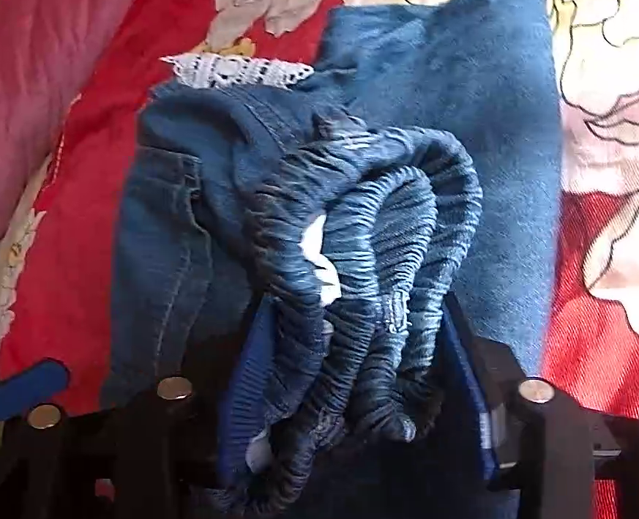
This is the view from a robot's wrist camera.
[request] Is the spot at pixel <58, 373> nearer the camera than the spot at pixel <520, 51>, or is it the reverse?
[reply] spot at pixel <520, 51>
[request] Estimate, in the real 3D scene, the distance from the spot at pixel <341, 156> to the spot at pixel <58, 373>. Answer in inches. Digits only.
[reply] 6.7
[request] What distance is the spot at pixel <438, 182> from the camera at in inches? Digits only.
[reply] 4.6
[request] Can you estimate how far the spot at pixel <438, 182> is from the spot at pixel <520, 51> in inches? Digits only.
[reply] 2.1
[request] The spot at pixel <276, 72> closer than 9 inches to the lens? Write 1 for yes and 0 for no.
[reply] 1
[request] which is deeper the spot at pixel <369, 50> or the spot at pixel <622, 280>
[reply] spot at pixel <369, 50>
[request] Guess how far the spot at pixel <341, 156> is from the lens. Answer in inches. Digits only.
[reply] 4.3
